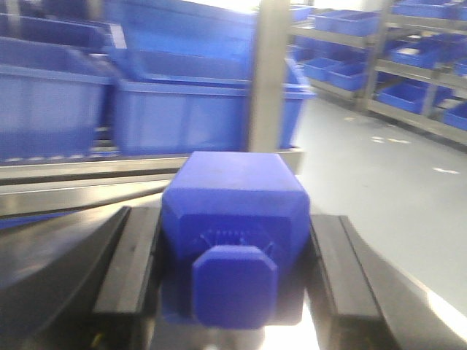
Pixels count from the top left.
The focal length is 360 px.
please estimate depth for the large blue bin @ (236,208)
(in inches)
3.7 in.
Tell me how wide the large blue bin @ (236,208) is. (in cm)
3.9 cm.
